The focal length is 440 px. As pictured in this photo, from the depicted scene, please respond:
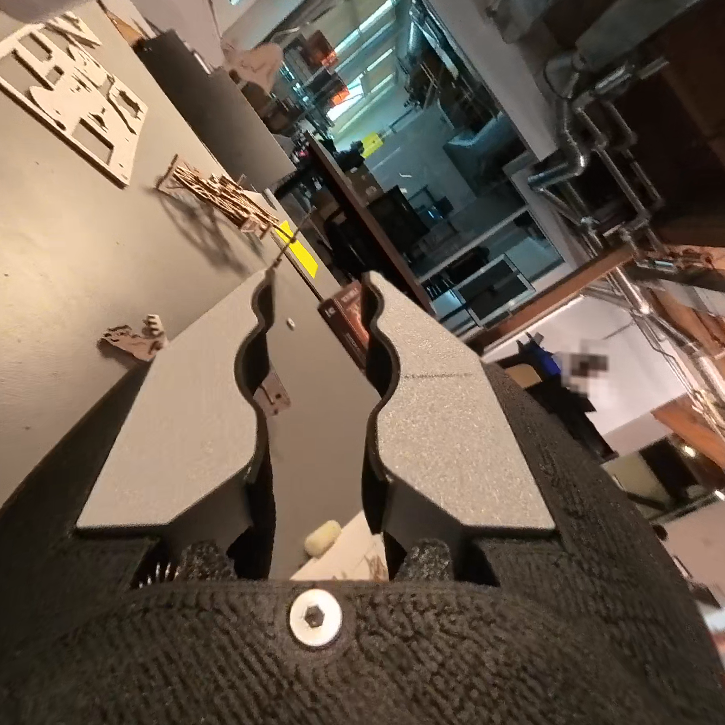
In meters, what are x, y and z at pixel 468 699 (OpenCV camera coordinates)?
(0.010, 0.033, 0.050)

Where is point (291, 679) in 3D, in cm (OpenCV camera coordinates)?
(-0.8, 3.2, 4.9)

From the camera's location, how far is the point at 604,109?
4.20 metres

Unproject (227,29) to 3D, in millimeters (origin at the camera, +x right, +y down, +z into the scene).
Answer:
(-1473, -3641, 4229)

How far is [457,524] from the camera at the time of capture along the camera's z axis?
6.8cm

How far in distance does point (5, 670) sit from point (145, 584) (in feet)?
0.05

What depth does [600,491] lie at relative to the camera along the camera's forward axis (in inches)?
2.96

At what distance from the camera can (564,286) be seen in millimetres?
5027

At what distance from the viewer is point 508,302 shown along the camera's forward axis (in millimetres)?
2145

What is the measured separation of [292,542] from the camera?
214mm

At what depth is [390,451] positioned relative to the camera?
7.8cm

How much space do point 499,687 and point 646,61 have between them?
15.191 ft

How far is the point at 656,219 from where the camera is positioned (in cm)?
469.2

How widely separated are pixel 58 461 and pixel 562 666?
76mm

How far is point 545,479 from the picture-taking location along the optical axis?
0.249 feet
